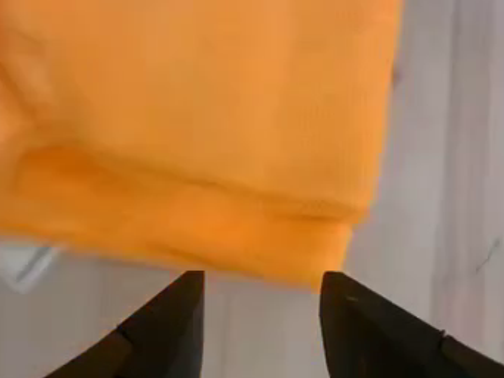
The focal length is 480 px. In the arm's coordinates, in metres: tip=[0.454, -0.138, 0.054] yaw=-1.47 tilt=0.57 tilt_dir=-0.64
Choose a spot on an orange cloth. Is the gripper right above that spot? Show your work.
Orange cloth: pixel (77, 115)
Spot straight below the gripper: (188, 276)
Offset right in the image ≈ -0.039 m
Offset up in the image ≈ 0.046 m
Image right, in the arm's axes = (cos(yaw), sin(yaw)) = (cos(-1.47), sin(-1.47)) = (0.101, -0.995)
Image up, in the arm's axes = (-sin(yaw), cos(yaw)) = (0.995, 0.101)
Move = offset right · image right + offset up · image up = -0.039 · (0.101, -0.995) + 0.046 · (0.995, 0.101) = (0.042, 0.043) m
Goal = tip + move = (0.454, -0.138) + (0.042, 0.043) = (0.496, -0.095) m
Length of the move = √(0.042² + 0.043²) = 0.060 m
Lined up (within 0.02 m)? 0.060 ≥ 0.02, so no
